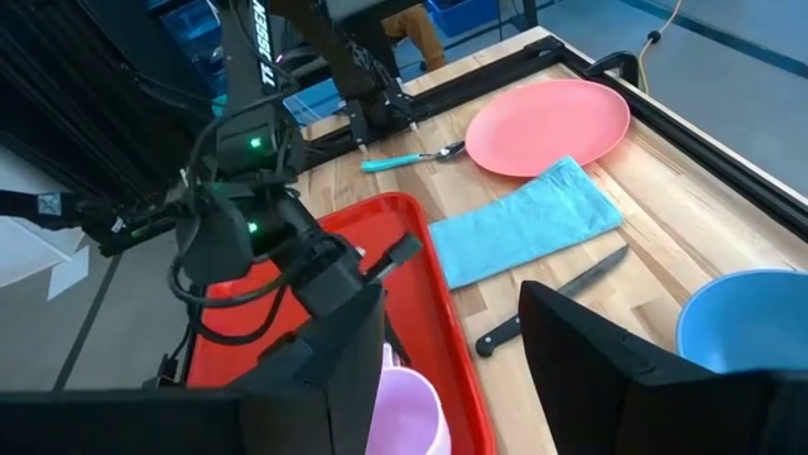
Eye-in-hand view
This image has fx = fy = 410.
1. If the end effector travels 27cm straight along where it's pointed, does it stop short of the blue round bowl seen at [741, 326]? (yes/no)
No
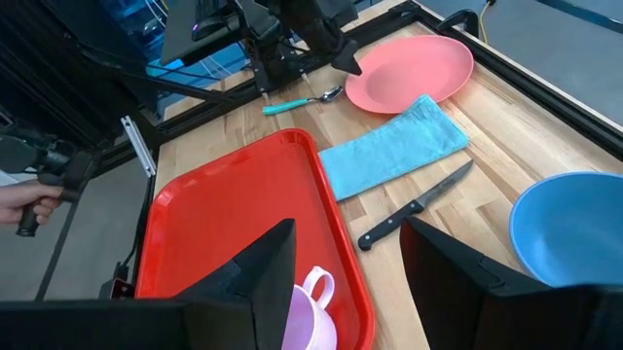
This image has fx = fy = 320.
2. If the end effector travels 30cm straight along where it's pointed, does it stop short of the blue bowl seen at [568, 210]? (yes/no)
No
